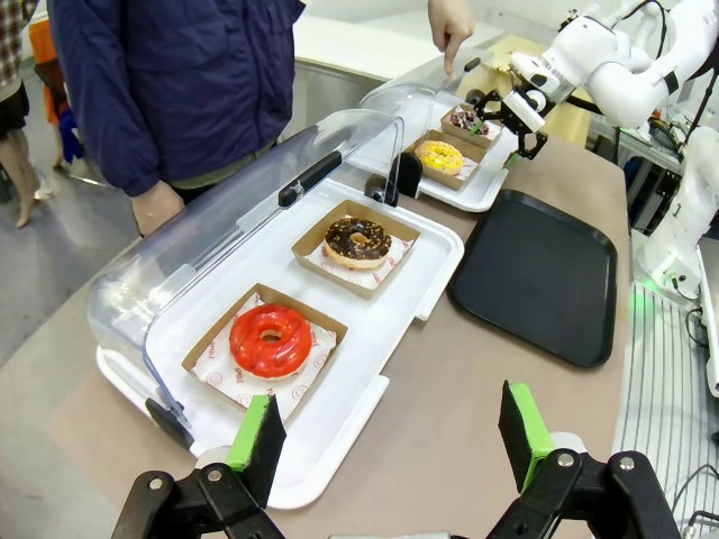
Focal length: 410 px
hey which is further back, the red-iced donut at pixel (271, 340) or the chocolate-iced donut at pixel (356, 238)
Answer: The chocolate-iced donut
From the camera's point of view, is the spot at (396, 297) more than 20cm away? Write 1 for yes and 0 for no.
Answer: 1
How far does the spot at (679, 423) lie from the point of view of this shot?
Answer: 57.3cm
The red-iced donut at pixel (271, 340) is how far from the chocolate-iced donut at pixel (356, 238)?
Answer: 19.9cm
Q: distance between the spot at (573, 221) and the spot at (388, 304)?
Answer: 43.8cm
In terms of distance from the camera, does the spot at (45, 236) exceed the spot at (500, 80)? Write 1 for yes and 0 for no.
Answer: 1
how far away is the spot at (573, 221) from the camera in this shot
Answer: 70.4cm
